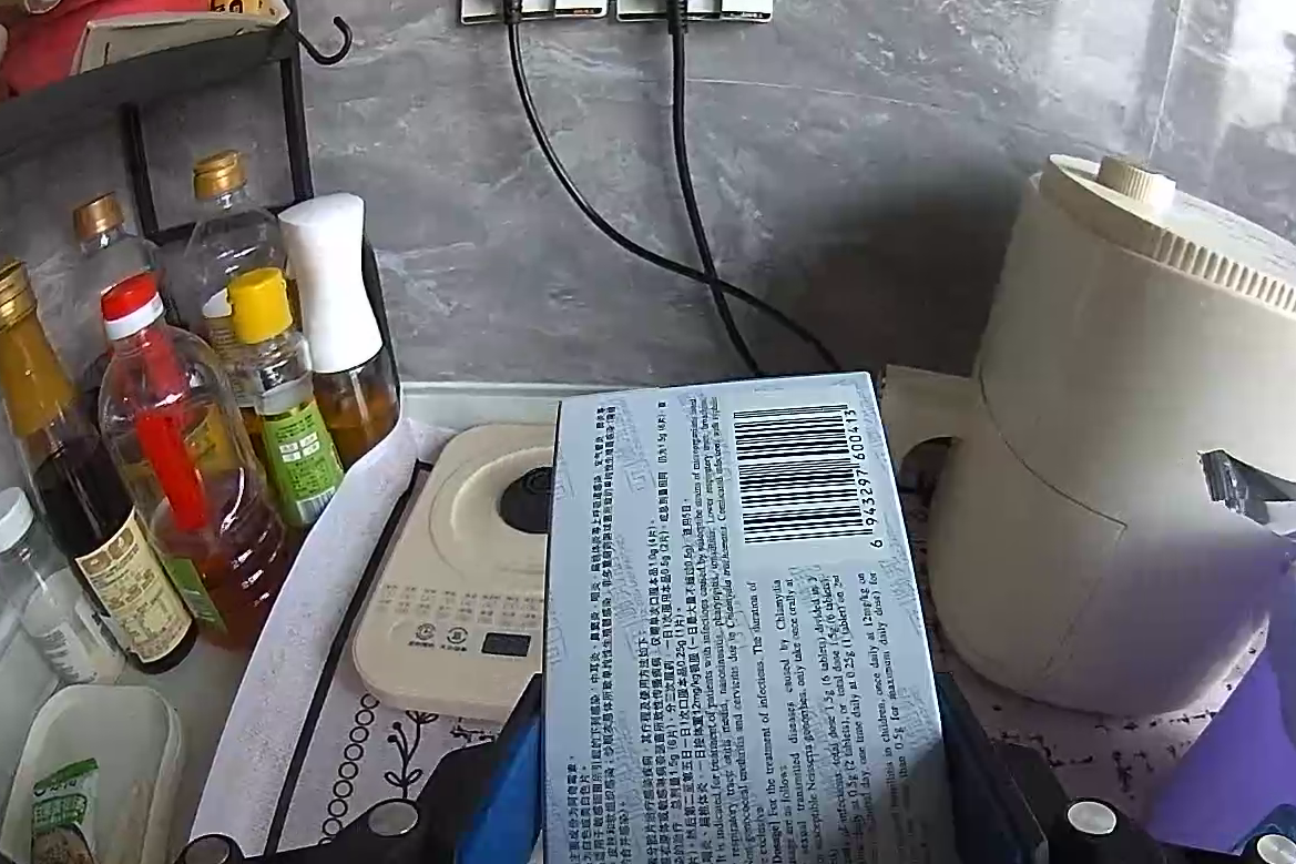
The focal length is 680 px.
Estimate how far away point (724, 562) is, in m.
0.114
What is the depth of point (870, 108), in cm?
34.3
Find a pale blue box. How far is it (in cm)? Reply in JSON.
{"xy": [741, 658], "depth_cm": 10.5}
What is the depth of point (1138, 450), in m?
0.239
